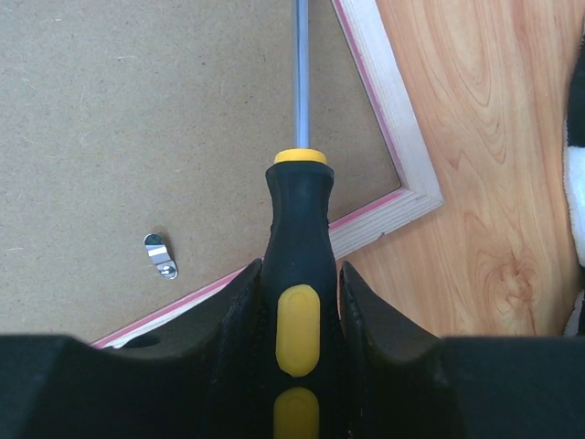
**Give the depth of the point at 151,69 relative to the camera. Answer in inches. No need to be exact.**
6 in

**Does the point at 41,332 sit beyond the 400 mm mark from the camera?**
no

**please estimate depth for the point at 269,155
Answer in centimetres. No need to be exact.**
17 cm

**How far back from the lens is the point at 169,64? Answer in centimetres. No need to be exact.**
16 cm

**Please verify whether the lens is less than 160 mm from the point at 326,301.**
yes

